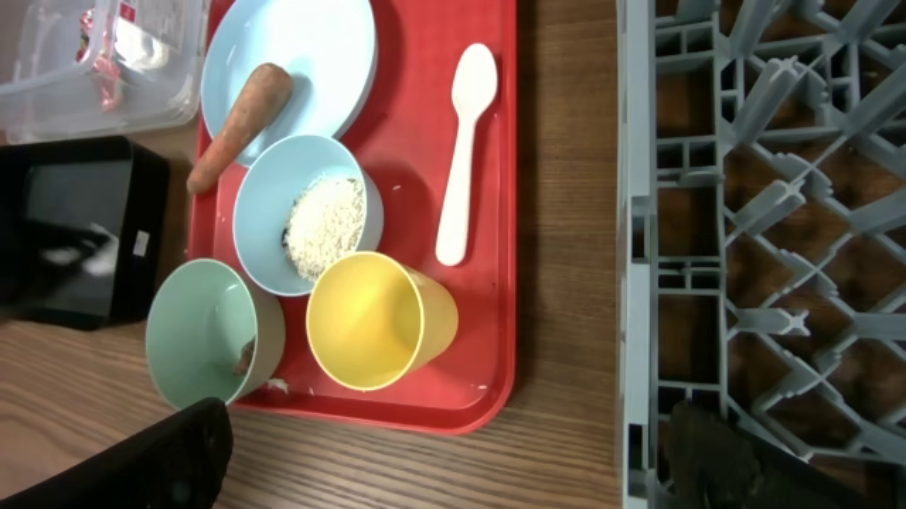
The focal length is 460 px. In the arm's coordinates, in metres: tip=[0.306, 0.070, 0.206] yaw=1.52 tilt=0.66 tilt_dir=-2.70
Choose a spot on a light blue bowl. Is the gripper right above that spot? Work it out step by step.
Light blue bowl: at (303, 157)
Going straight down, the gripper lands at: (564, 352)
Offset right in the picture ≈ -0.189 m
Offset up in the picture ≈ 0.144 m
Picture right, in the arm's axes = (cos(yaw), sin(yaw)) = (cos(1.52), sin(1.52)) = (0.051, 0.999)
Picture up, in the arm's axes = (-sin(yaw), cos(yaw)) = (-0.999, 0.051)
Move = offset right × picture right + offset up × picture up = -0.189 × (0.051, 0.999) + 0.144 × (-0.999, 0.051) = (-0.153, -0.181) m
Target = tip + move = (0.306, 0.070) + (-0.153, -0.181) = (0.153, -0.111) m
Length of the move = √((-0.153)² + (-0.181)²) = 0.237 m
Lined up (within 0.02 m)? 0.237 ≥ 0.02, so no
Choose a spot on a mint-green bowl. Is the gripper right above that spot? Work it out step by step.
Mint-green bowl: at (215, 313)
Going straight down, the gripper lands at: (564, 352)
Offset right in the picture ≈ -0.298 m
Offset up in the picture ≈ 0.024 m
Picture right, in the arm's axes = (cos(yaw), sin(yaw)) = (cos(1.52), sin(1.52)) = (0.051, 0.999)
Picture up, in the arm's axes = (-sin(yaw), cos(yaw)) = (-0.999, 0.051)
Move = offset right × picture right + offset up × picture up = -0.298 × (0.051, 0.999) + 0.024 × (-0.999, 0.051) = (-0.039, -0.296) m
Target = tip + move = (0.306, 0.070) + (-0.039, -0.296) = (0.267, -0.226) m
Length of the move = √((-0.039)² + (-0.296)²) = 0.299 m
Lined up (within 0.02 m)? 0.299 ≥ 0.02, so no
